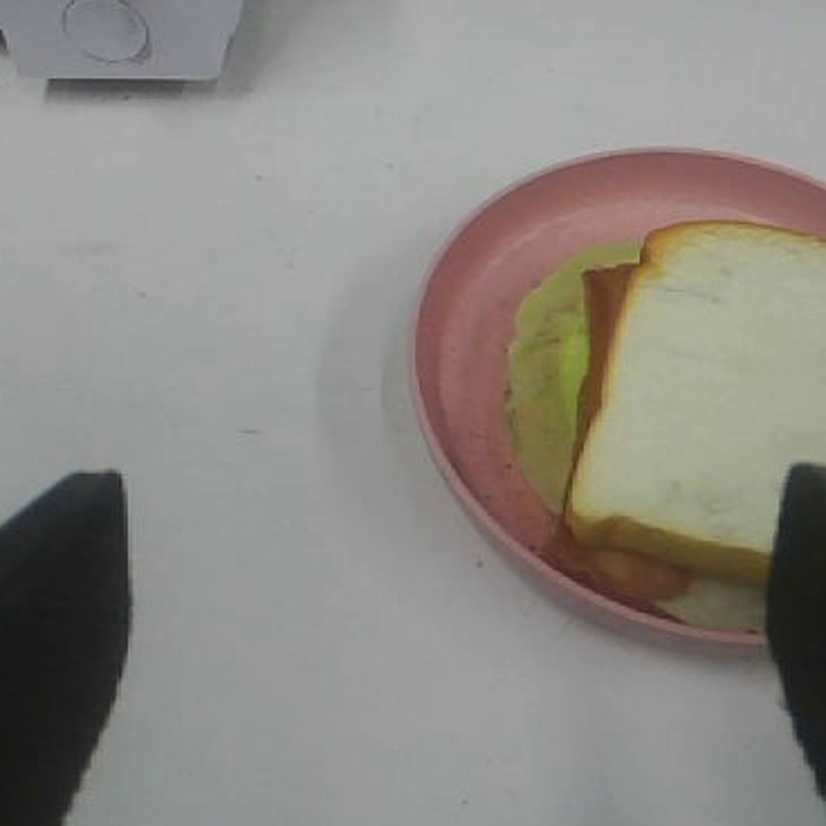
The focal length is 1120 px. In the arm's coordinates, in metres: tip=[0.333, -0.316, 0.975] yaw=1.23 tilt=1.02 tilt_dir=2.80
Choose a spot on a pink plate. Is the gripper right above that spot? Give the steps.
Pink plate: pixel (622, 194)
Spot straight below the gripper: below the image
Error right in the image ~ 0.081 m
Error up in the image ~ 0.256 m
Image right, in the arm's axes = (cos(yaw), sin(yaw)) = (cos(1.23), sin(1.23)) = (0.334, 0.942)
Image up, in the arm's axes = (-sin(yaw), cos(yaw)) = (-0.942, 0.334)
Move = error right * image right + error up * image up = 0.081 * (0.334, 0.942) + 0.256 * (-0.942, 0.334) = (-0.214, 0.162) m
New position = tip + move = (0.333, -0.316) + (-0.214, 0.162) = (0.119, -0.154) m
Distance to move = sqrt((-0.214)**2 + 0.162**2) = 0.268 m
Lined up (within 0.02 m)? 0.268 >= 0.02, so no
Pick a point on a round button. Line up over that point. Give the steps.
Round button: pixel (104, 25)
Spot straight below the gripper: below the image
Error right in the image ~ -0.141 m
Error up in the image ~ 0.331 m
Image right, in the arm's axes = (cos(yaw), sin(yaw)) = (cos(1.23), sin(1.23)) = (0.334, 0.942)
Image up, in the arm's axes = (-sin(yaw), cos(yaw)) = (-0.942, 0.334)
Move = error right * image right + error up * image up = -0.141 * (0.334, 0.942) + 0.331 * (-0.942, 0.334) = (-0.359, -0.022) m
New position = tip + move = (0.333, -0.316) + (-0.359, -0.022) = (-0.026, -0.338) m
Distance to move = sqrt((-0.359)**2 + (-0.022)**2) = 0.360 m
Lined up to begin with (within 0.02 m)? 0.360 >= 0.02, so no
